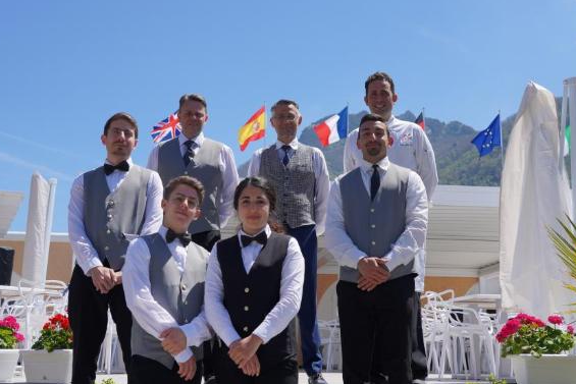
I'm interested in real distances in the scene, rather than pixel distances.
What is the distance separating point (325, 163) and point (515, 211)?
200 cm

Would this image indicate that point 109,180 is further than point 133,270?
Yes

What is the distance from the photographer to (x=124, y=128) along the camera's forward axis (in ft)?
15.3

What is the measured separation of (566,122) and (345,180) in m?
3.78

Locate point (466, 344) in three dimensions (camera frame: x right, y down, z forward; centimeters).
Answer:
(239, 205, 1078)

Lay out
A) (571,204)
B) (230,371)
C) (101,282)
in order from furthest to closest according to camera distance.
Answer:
(571,204)
(101,282)
(230,371)

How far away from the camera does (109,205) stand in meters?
4.53

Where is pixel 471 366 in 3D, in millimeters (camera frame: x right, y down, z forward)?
(1878, 1780, 8235)

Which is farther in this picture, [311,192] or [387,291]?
[311,192]

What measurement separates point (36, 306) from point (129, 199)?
3.78 meters

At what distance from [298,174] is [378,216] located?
0.81 meters

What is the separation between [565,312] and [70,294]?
3.79m

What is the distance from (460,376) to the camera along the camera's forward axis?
8.35 metres

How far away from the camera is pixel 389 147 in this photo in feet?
17.2

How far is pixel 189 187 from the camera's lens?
3.82 metres

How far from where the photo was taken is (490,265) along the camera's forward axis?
2173cm

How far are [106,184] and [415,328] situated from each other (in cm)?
209

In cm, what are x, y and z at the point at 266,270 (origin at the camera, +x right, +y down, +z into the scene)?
(-10, 37, 373)

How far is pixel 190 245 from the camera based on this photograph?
3.93 metres

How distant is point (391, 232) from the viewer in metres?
4.36

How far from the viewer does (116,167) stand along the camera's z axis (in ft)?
15.2

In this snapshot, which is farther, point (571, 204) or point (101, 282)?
point (571, 204)

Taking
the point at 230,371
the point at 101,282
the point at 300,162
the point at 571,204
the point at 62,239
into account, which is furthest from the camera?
the point at 62,239
